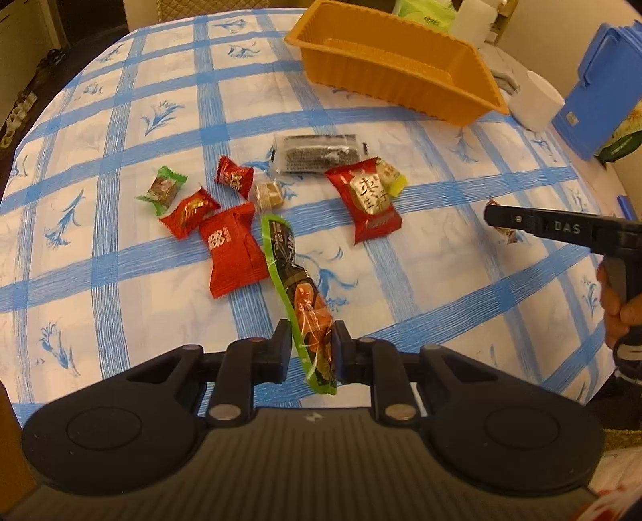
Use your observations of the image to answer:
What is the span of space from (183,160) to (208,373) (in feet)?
0.752

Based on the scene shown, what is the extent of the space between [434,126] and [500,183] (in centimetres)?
10.9

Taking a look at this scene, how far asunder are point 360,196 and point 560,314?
0.264 meters

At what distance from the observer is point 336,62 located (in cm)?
28.6

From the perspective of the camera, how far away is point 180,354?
86 mm

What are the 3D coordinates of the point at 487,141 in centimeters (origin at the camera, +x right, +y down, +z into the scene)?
(23.7, -15.3, 33.7)

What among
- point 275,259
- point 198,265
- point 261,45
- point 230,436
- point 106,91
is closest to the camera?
point 230,436

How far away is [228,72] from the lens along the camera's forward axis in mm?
323

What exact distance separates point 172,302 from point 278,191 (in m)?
0.122

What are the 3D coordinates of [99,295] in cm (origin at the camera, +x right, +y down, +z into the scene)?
(-17.1, 3.4, 19.4)

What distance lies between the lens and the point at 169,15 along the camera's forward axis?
0.730m

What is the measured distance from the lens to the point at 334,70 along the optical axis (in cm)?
30.1

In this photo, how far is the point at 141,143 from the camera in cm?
26.0

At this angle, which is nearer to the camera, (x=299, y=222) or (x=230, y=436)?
(x=230, y=436)

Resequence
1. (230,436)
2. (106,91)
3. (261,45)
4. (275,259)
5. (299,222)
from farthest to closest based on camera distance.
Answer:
1. (261,45)
2. (106,91)
3. (299,222)
4. (275,259)
5. (230,436)

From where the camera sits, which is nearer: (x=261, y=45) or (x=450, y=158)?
(x=450, y=158)

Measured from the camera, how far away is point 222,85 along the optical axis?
31.0cm

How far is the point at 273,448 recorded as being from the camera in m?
0.049

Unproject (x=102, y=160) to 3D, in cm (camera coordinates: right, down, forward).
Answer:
(-22.1, -9.8, 24.6)

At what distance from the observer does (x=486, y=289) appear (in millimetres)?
242

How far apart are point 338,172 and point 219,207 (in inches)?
3.89

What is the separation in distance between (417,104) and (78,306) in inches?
16.39

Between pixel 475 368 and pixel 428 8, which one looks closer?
pixel 475 368
